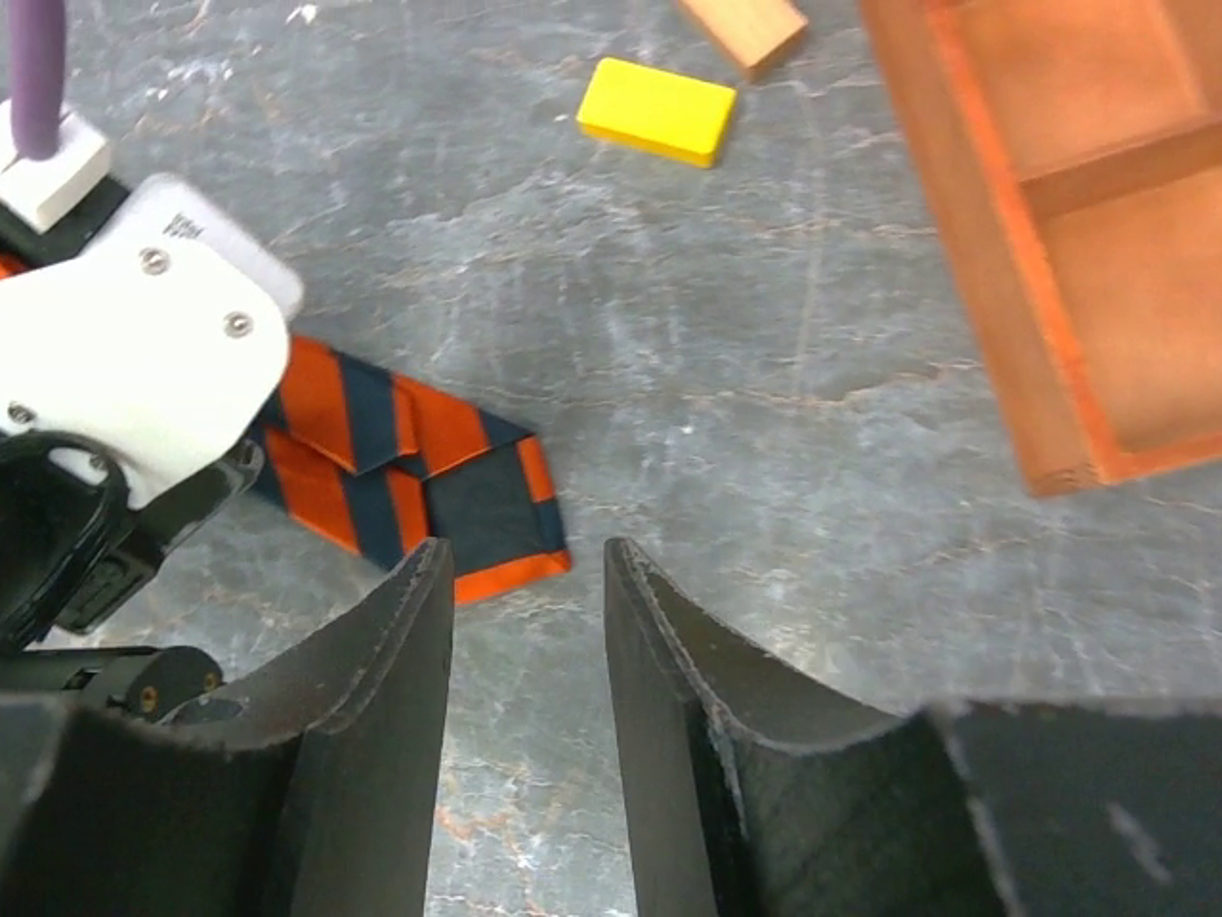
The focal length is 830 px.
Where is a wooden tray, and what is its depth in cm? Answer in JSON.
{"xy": [1167, 176], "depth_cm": 25.4}
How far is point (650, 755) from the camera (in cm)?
8.9
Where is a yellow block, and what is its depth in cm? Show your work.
Location: (650, 109)
Opposite edges: (586, 91), (724, 129)
Apparent size = √((724 - 586)² + (129 - 91)²) = 143 px
Real size ≈ 5.2 cm
Distance from the camera = focal length · real size / apparent size = 830 · 5.2 / 143 = 30.2 cm
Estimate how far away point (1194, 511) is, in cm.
24.9
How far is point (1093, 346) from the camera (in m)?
0.259
